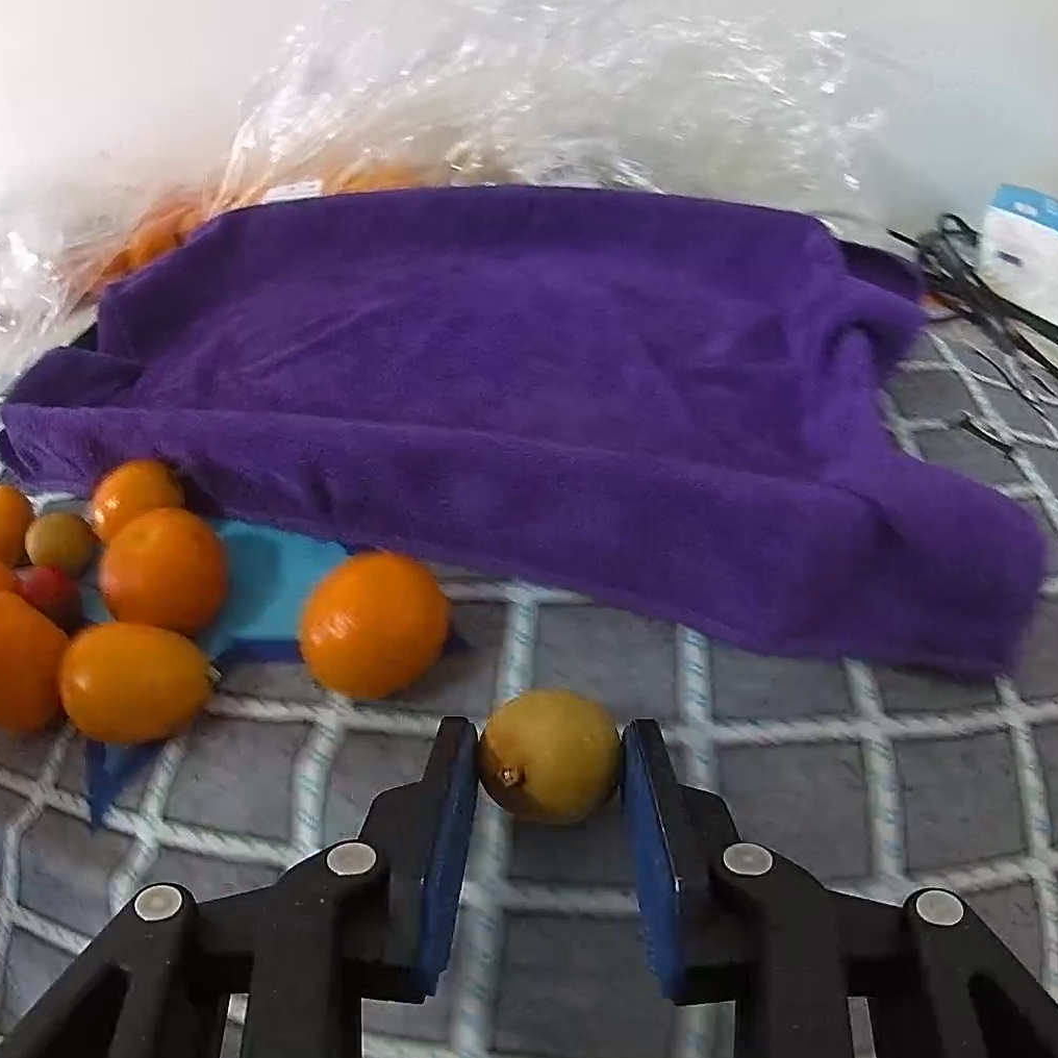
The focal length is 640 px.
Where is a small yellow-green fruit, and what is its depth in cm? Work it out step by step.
Location: (550, 770)
Endpoints: (547, 824), (551, 689)
Span in the image = sqrt((551 - 547)^2 + (824 - 689)^2) = 135 px
Real span ≈ 2.5 cm
Distance = focal length * real span / span in the image = 640 * 2.5 / 135 = 11.9 cm
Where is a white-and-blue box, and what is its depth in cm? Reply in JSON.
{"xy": [1048, 262], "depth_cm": 24.9}
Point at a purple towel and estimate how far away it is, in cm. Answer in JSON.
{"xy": [537, 387], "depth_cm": 21.5}
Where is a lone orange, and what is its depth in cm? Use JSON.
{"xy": [376, 624], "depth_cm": 13.7}
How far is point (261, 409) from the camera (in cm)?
22.0
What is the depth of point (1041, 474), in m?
0.181
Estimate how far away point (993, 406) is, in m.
0.205
